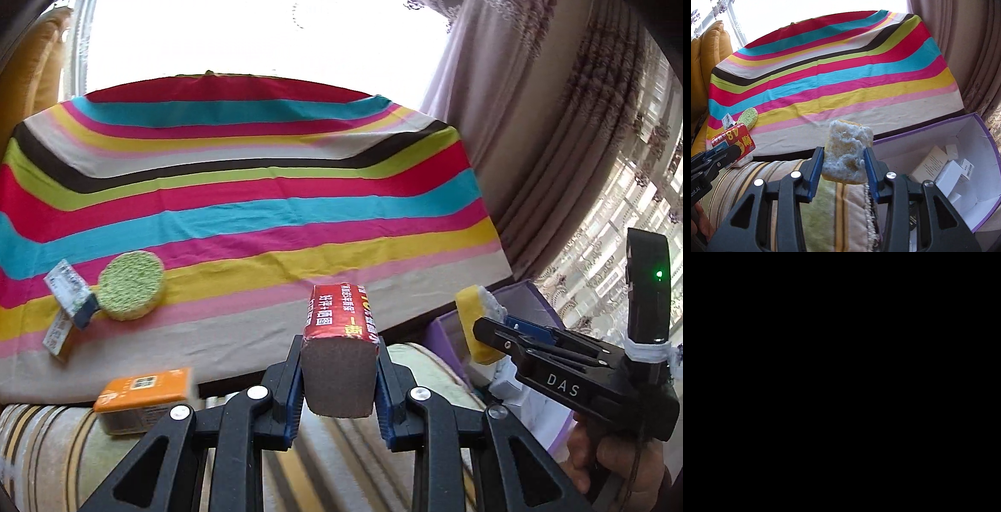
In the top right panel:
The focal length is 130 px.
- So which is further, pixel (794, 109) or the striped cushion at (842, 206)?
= pixel (794, 109)
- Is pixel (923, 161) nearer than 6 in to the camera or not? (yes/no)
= No.
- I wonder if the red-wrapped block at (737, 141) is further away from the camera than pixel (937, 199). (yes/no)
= Yes.
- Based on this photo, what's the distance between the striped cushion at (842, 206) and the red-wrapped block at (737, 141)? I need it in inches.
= 5.7
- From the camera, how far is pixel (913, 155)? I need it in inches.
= 11.4
